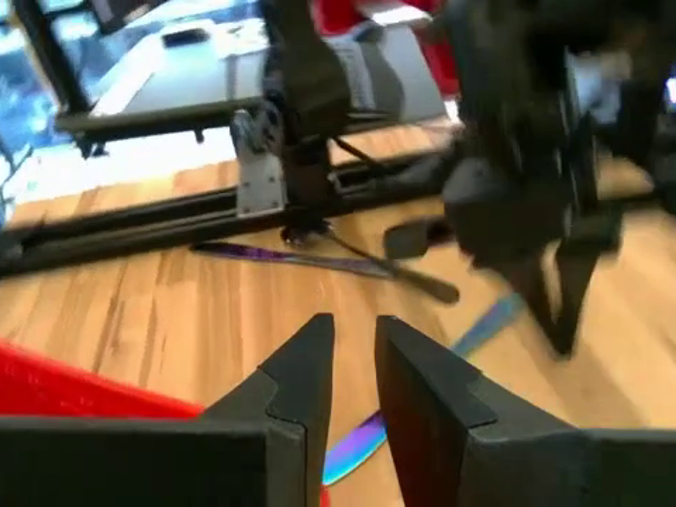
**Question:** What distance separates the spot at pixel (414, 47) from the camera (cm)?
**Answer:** 116.5 cm

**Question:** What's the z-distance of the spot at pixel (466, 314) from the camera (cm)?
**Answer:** 39.4 cm

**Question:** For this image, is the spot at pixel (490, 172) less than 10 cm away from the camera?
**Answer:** nope

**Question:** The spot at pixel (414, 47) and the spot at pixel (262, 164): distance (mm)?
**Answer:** 773 mm

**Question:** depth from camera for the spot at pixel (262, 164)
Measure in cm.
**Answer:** 57.5 cm

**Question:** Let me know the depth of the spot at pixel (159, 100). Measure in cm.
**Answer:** 90.7 cm

